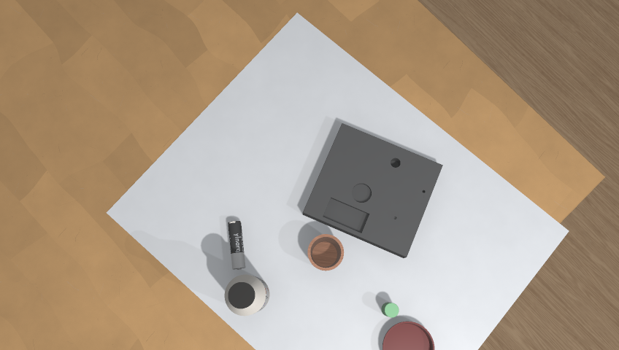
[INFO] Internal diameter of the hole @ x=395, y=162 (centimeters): 1.4
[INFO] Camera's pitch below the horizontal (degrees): 78
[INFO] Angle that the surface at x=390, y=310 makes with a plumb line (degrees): 89
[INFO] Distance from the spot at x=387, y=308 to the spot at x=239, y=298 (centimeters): 21.0
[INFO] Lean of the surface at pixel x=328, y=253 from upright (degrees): 90
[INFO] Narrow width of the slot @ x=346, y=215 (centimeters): 2.9
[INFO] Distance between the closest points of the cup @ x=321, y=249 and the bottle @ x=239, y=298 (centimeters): 6.6
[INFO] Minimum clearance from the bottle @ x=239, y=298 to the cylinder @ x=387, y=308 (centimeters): 15.4
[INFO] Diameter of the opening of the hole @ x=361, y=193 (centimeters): 2.8
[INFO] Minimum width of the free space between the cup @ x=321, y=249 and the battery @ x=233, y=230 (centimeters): 8.8
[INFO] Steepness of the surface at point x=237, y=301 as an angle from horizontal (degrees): 0
